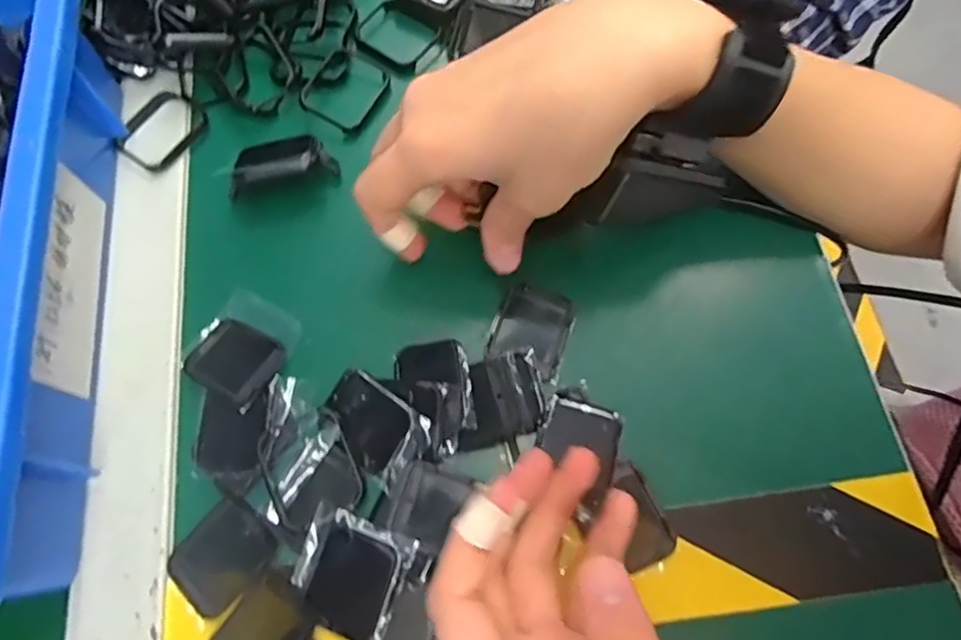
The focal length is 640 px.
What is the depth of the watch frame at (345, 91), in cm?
34.1
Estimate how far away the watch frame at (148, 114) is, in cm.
34.0
